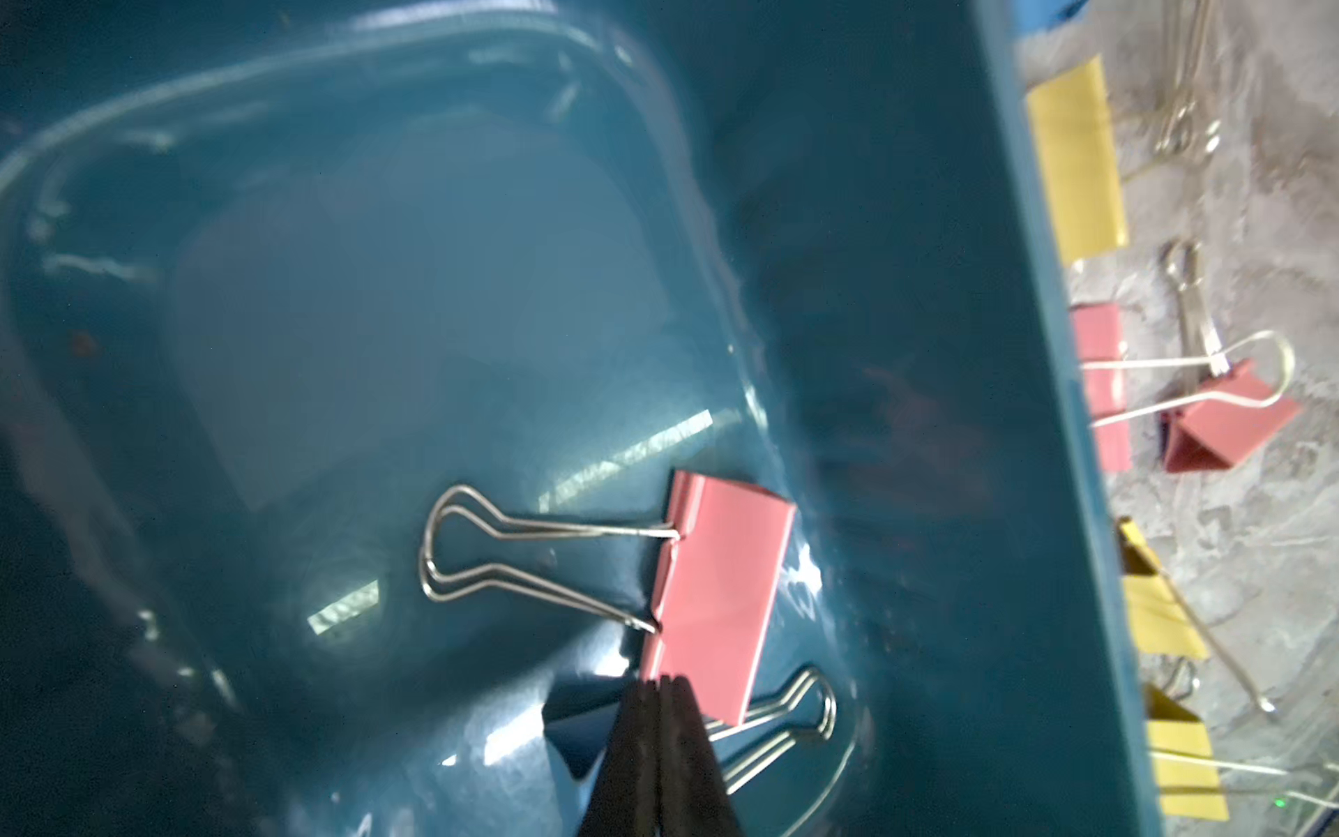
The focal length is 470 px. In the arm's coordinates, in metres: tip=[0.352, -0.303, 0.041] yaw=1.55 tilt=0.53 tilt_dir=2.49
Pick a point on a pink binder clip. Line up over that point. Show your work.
Pink binder clip: pixel (717, 593)
Spot straight below the gripper: (632, 648)
Gap right in the picture ≈ 0.016 m
Gap up in the picture ≈ 0.014 m
Picture right, in the arm's axes = (cos(yaw), sin(yaw)) = (cos(1.55), sin(1.55)) = (0.021, 1.000)
Picture up, in the arm's axes = (-sin(yaw), cos(yaw)) = (-1.000, 0.021)
Move = gap right * picture right + gap up * picture up = 0.016 * (0.021, 1.000) + 0.014 * (-1.000, 0.021) = (-0.014, 0.016) m
Goal = tip + move = (0.352, -0.303) + (-0.014, 0.016) = (0.338, -0.287) m
Length of the move = sqrt((-0.014)^2 + 0.016^2) = 0.021 m
Already lined up (within 0.02 m)? 0.021 >= 0.02, so no
